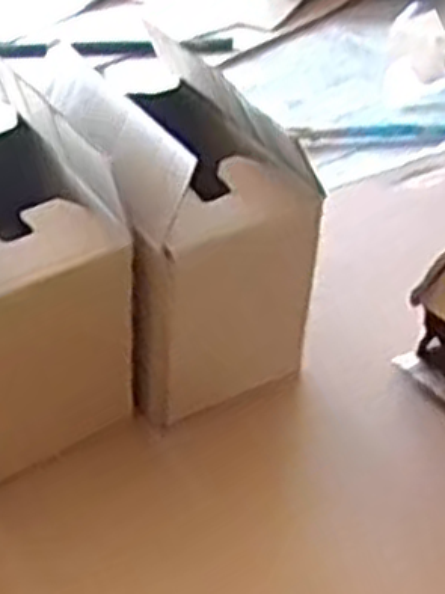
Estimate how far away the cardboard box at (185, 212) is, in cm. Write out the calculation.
Endpoints: (142, 22), (271, 381)
Physical size ≈ 29.0 cm
Apparent size = √((271 − 142)² + (381 − 22)²) = 381 px
Focal length ≈ 1030 px
Depth = focal length × physical size ÷ apparent size = 1030 × 29.0 ÷ 381 = 78.4 cm
